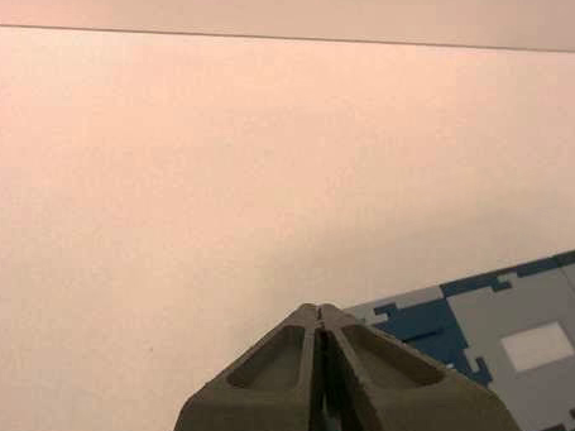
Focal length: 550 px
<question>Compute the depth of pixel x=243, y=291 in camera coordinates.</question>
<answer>Roughly 45.3 cm from the viewpoint.</answer>
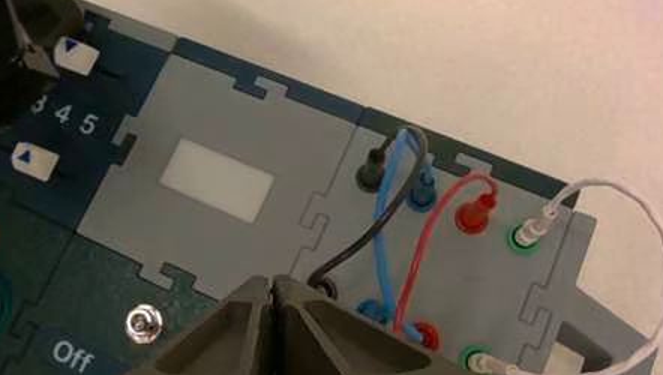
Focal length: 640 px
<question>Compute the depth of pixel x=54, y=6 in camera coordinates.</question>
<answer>Roughly 27.0 cm from the viewpoint.</answer>
